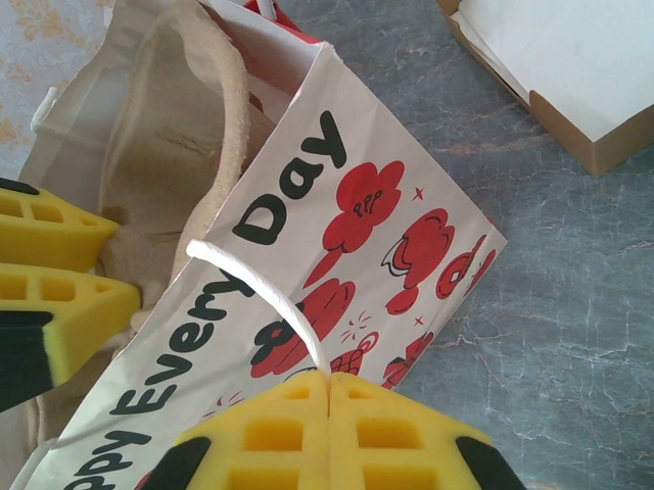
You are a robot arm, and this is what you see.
To centre the brown box at pixel 600,155 in a zoomed-in view, which direction should the view window pan, right or left?
Answer: right
If someone blew on the brown box at pixel 600,155 from the side facing away from the middle of the photo, which way would it drift in the image, right or left?
Answer: left
